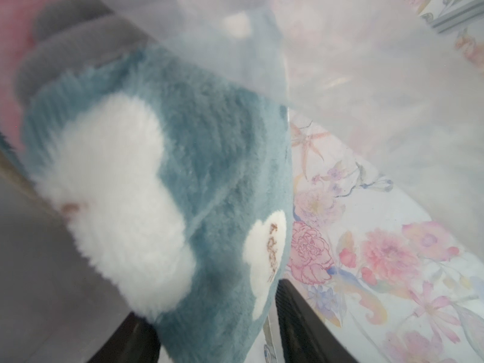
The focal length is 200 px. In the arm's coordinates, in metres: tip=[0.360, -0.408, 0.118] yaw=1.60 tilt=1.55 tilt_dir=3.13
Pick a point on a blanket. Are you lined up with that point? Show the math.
Blanket: at (203, 157)
Where the gripper would land if lowered vertically: (60, 341)
Offset right in the picture ≈ -0.060 m, after correcting for the viewing angle (in raw pixels, the point is right of the landing spot)
Offset up in the picture ≈ 0.002 m
Picture right, in the arm's axes = (cos(yaw), sin(yaw)) = (cos(1.60), sin(1.60)) = (-0.029, 1.000)
Picture up, in the arm's axes = (-sin(yaw), cos(yaw)) = (-1.000, -0.029)
Move = offset right × picture right + offset up × picture up = -0.060 × (-0.029, 1.000) + 0.002 × (-1.000, -0.029) = (0.000, -0.060) m
New position = tip + move = (0.360, -0.408) + (0.000, -0.060) = (0.360, -0.468) m
Length of the move = √(0.000² + (-0.060)²) = 0.060 m
Lined up (within 0.02 m)? 0.060 ≥ 0.02, so no
